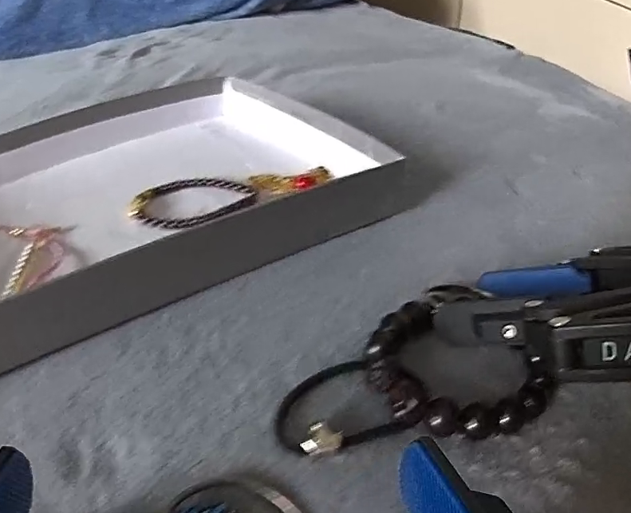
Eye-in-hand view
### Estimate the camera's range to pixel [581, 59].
117.4 cm.

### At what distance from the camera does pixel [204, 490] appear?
14.3 cm.

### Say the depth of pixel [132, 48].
65.5 cm.

